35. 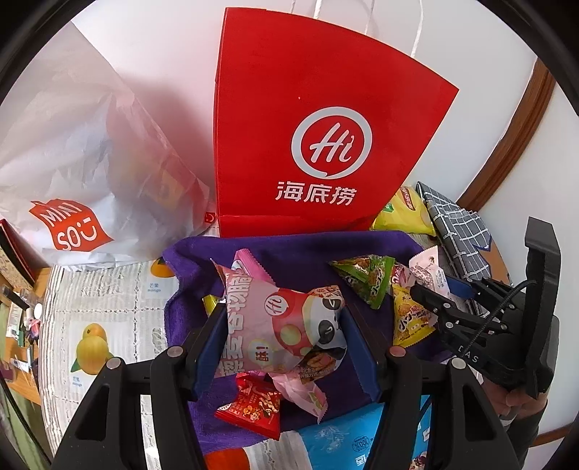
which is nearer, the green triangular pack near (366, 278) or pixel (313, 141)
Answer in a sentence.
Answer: Pixel (313, 141) is closer.
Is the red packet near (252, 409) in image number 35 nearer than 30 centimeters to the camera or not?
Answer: yep
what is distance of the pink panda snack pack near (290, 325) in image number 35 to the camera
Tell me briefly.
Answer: Around 9.7 centimeters.
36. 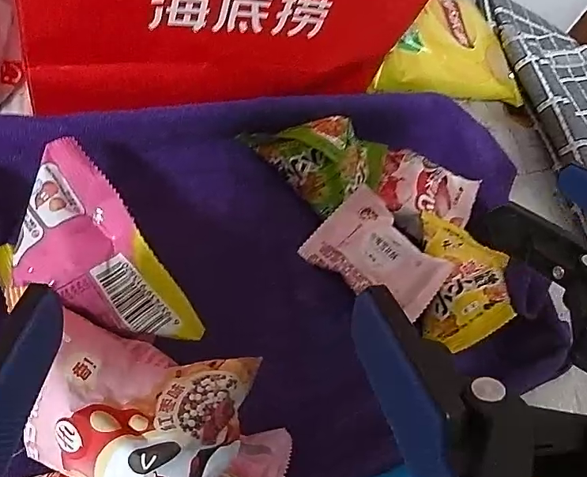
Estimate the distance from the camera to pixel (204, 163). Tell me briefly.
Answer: Roughly 27.5 centimeters from the viewpoint.
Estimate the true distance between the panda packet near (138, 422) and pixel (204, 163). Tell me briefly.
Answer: approx 17.1 centimeters
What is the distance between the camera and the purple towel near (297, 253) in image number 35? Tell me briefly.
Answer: 28.7 centimeters, roughly.
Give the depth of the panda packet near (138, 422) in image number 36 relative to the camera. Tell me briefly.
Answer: Looks like 13.8 centimeters.
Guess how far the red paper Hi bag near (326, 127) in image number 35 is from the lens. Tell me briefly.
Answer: 17.9 centimeters or so.
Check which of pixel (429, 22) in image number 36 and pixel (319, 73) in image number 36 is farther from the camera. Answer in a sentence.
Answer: The farther one is pixel (429, 22) in image number 36.
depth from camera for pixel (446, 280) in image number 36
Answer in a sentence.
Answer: Pixel (446, 280) in image number 36 sits about 25.8 centimeters away.
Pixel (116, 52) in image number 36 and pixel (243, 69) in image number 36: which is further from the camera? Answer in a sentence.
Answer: Pixel (243, 69) in image number 36 is farther.
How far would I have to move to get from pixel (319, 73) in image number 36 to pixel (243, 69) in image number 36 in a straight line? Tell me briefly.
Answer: Around 4.9 centimeters, point to point.
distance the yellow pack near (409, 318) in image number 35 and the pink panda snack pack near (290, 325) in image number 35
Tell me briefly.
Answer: About 19.9 centimeters.
